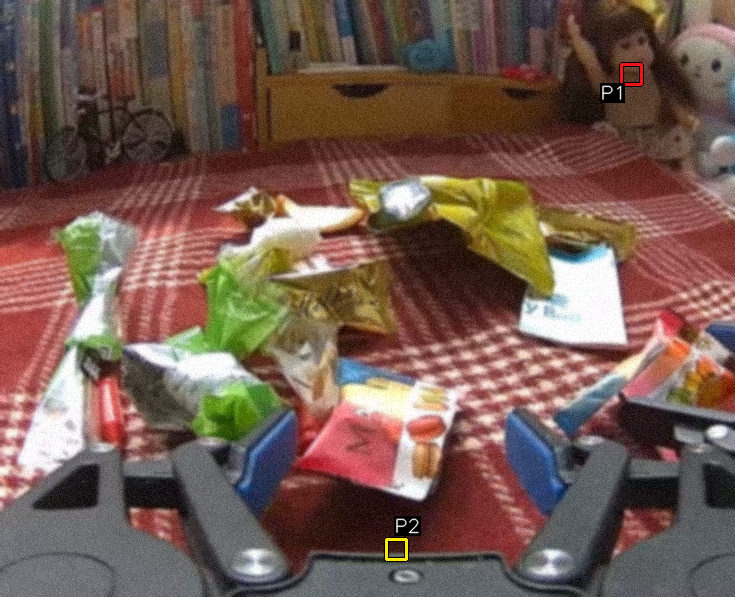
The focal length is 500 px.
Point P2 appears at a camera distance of 16 cm.
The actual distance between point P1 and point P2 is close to 67 cm.
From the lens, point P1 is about 57 cm away.
